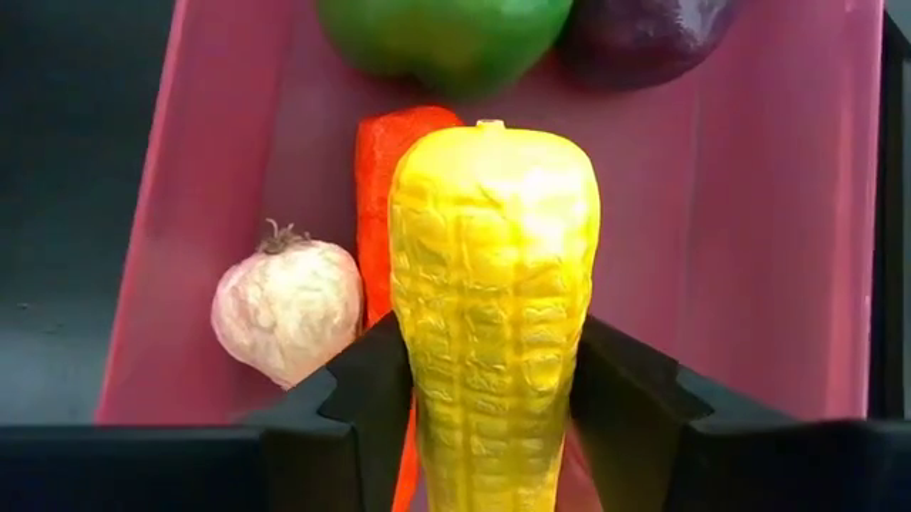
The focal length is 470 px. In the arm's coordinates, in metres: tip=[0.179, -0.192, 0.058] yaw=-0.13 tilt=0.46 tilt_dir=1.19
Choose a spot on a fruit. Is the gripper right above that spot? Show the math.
Fruit: at (494, 204)
Where the gripper would land: (497, 333)
Error right in the picture ~ -0.008 m
Error up in the picture ~ 0.023 m
Picture right, in the arm's axes = (cos(yaw), sin(yaw)) = (cos(-0.13), sin(-0.13)) = (0.992, -0.130)
Picture up, in the arm's axes = (-sin(yaw), cos(yaw)) = (0.130, 0.992)
Move = error right * picture right + error up * picture up = -0.008 * (0.992, -0.130) + 0.023 * (0.130, 0.992) = (-0.005, 0.024) m
Goal = tip + move = (0.179, -0.192) + (-0.005, 0.024) = (0.174, -0.168) m
Distance to move = sqrt((-0.005)**2 + 0.024**2) = 0.025 m
Lined up (within 0.02 m)? 0.025 >= 0.02, so no
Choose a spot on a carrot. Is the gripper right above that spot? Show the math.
Carrot: at (393, 130)
Where the gripper would land: (497, 333)
Error right in the picture ~ -0.025 m
Error up in the picture ~ 0.059 m
Picture right, in the arm's axes = (cos(yaw), sin(yaw)) = (cos(-0.13), sin(-0.13)) = (0.992, -0.130)
Picture up, in the arm's axes = (-sin(yaw), cos(yaw)) = (0.130, 0.992)
Move = error right * picture right + error up * picture up = -0.025 * (0.992, -0.130) + 0.059 * (0.130, 0.992) = (-0.017, 0.062) m
Goal = tip + move = (0.179, -0.192) + (-0.017, 0.062) = (0.162, -0.130) m
Distance to move = sqrt((-0.017)**2 + 0.062**2) = 0.064 m
Lined up (within 0.02 m)? 0.064 >= 0.02, so no
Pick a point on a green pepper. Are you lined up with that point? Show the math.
Green pepper: at (466, 44)
Where the gripper would land: (497, 333)
Error right in the picture ~ -0.006 m
Error up in the picture ~ 0.075 m
Picture right, in the arm's axes = (cos(yaw), sin(yaw)) = (cos(-0.13), sin(-0.13)) = (0.992, -0.130)
Picture up, in the arm's axes = (-sin(yaw), cos(yaw)) = (0.130, 0.992)
Move = error right * picture right + error up * picture up = -0.006 * (0.992, -0.130) + 0.075 * (0.130, 0.992) = (0.004, 0.075) m
Goal = tip + move = (0.179, -0.192) + (0.004, 0.075) = (0.183, -0.117) m
Distance to move = sqrt(0.004**2 + 0.075**2) = 0.075 m
Lined up (within 0.02 m)? 0.075 >= 0.02, so no
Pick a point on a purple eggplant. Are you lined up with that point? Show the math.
Purple eggplant: at (634, 41)
Where the gripper would land: (497, 333)
Error right in the picture ~ 0.048 m
Error up in the picture ~ 0.087 m
Picture right, in the arm's axes = (cos(yaw), sin(yaw)) = (cos(-0.13), sin(-0.13)) = (0.992, -0.130)
Picture up, in the arm's axes = (-sin(yaw), cos(yaw)) = (0.130, 0.992)
Move = error right * picture right + error up * picture up = 0.048 * (0.992, -0.130) + 0.087 * (0.130, 0.992) = (0.059, 0.080) m
Goal = tip + move = (0.179, -0.192) + (0.059, 0.080) = (0.238, -0.112) m
Distance to move = sqrt(0.059**2 + 0.080**2) = 0.099 m
Lined up (within 0.02 m)? 0.099 >= 0.02, so no
